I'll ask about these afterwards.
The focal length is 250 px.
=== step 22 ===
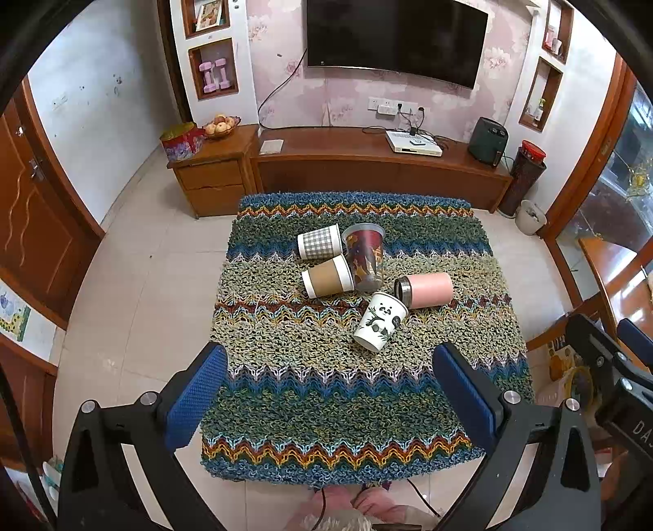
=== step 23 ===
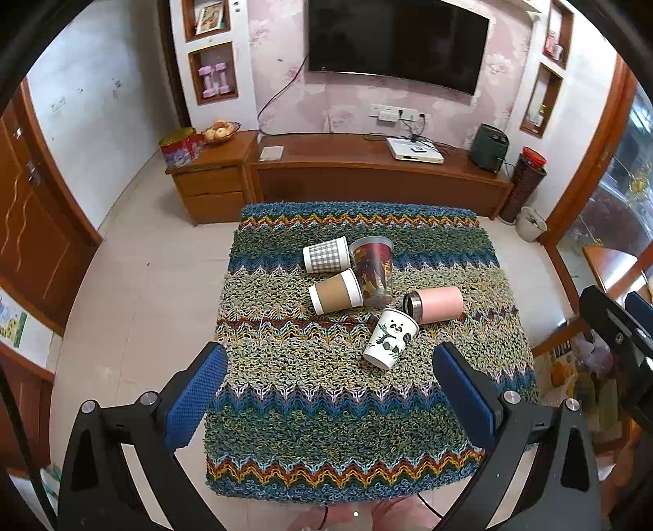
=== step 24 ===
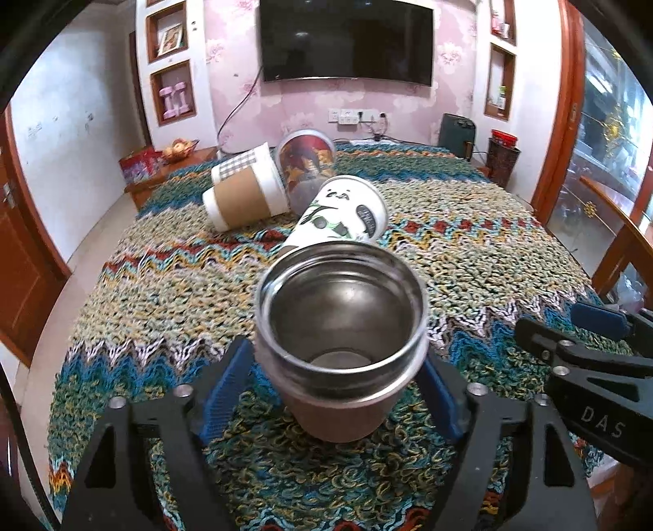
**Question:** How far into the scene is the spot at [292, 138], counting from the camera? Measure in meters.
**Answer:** 0.297 meters

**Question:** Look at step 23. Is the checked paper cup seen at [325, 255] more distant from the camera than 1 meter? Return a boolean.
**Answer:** False

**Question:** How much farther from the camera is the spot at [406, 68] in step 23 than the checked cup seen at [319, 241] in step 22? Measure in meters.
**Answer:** 0.574 meters

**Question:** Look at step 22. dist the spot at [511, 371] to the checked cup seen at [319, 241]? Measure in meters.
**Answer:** 0.484 meters

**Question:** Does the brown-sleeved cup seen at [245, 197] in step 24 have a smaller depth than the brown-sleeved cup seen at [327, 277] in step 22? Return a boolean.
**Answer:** True

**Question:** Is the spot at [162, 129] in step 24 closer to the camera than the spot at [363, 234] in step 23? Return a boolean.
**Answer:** False

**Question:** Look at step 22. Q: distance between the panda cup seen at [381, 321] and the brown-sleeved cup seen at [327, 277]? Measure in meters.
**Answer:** 0.120 meters

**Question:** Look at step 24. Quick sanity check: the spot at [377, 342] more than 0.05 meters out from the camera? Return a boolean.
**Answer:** True

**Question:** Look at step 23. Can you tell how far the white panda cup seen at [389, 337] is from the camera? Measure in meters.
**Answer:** 0.373 meters

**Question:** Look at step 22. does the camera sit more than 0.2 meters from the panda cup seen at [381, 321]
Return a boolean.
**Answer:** True

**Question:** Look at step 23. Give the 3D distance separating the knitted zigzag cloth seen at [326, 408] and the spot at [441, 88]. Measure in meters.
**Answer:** 1.781 meters

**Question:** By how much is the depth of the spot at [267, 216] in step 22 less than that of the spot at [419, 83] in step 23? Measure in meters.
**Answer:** 0.559 meters

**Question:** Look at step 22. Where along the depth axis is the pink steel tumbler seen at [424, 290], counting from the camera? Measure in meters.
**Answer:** 0.428 meters

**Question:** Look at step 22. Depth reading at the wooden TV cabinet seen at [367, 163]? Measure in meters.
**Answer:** 1.320 meters

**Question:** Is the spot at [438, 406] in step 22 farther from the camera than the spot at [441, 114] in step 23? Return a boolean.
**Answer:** False

